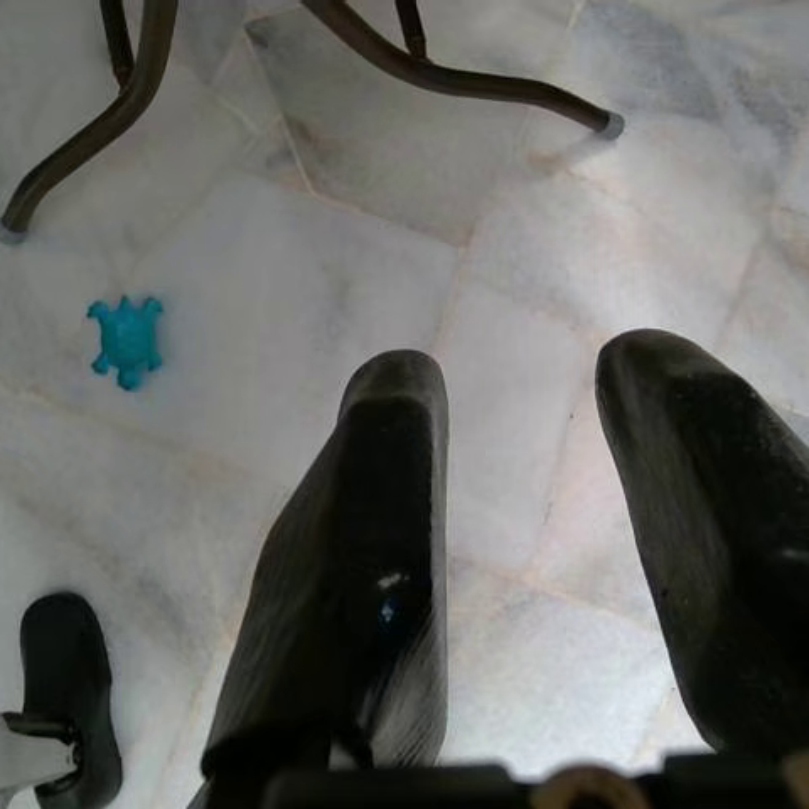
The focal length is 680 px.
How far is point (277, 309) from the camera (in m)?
0.679
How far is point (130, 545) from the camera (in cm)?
64.1
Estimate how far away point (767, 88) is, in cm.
74.0
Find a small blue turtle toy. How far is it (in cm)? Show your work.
Position in the image: (125, 339)
Edge pixels: (124, 295), (124, 390)
Size in pixels = 390 - 295 = 95 px
Actual size ≈ 9.2 cm
Depth = focal length × actual size / size in pixels = 680 × 9.2 / 95 = 65.9 cm
